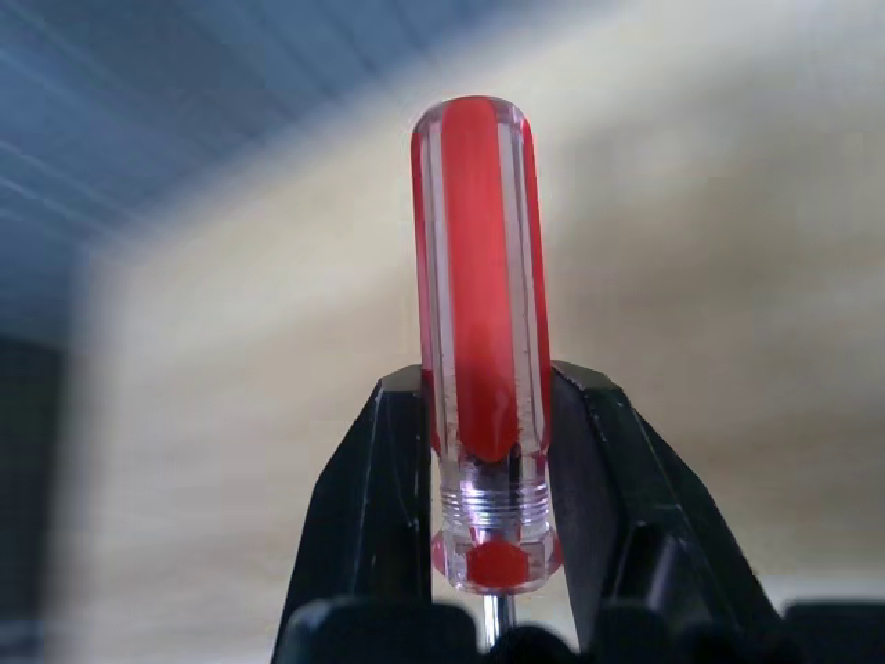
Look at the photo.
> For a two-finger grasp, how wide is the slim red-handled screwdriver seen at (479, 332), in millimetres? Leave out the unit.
22
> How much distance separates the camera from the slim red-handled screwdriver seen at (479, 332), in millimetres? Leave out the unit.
91
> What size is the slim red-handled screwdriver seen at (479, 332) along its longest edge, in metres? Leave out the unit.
0.085
